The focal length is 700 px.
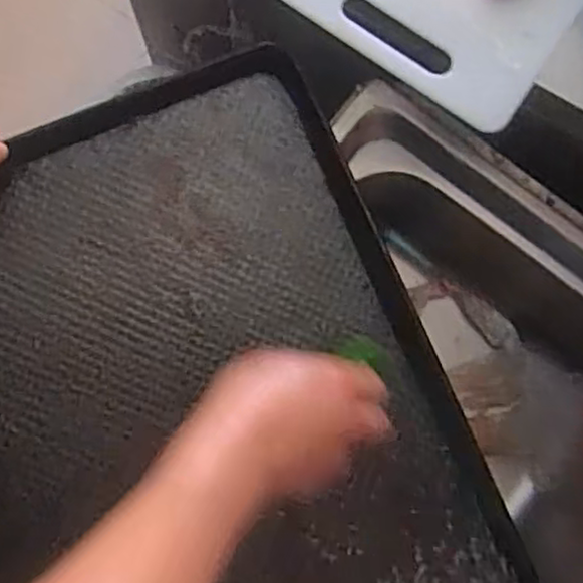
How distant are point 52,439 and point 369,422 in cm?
25.1

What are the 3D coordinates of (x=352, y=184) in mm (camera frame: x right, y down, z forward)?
(51, -91, 590)

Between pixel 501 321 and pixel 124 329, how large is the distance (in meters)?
0.412

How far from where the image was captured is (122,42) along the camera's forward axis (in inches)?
64.24

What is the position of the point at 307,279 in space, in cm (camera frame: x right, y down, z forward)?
(1.3, -1.1, 59.1)

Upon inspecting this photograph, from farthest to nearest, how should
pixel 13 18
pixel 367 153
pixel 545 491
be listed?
pixel 13 18 → pixel 545 491 → pixel 367 153

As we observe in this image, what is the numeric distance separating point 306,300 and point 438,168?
0.172 m

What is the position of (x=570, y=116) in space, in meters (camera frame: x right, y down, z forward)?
(0.231, -0.145, 0.579)

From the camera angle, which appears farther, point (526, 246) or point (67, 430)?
point (526, 246)

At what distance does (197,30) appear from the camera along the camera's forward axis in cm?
78.1

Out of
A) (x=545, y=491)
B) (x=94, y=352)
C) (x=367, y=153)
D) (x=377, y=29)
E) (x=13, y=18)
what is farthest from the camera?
(x=13, y=18)

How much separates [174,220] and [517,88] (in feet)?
0.947

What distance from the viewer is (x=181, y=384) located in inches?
22.70

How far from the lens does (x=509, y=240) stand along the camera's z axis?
0.649 metres

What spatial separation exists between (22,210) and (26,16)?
4.139 ft

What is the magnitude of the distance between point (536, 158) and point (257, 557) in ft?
1.316

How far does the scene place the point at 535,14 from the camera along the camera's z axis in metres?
0.519

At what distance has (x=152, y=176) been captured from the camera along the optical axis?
1.896 feet

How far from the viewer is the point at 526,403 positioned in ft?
2.499

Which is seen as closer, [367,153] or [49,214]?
[49,214]

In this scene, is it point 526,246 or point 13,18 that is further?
point 13,18

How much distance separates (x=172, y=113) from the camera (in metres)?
0.576

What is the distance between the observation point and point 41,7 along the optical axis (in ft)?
5.180
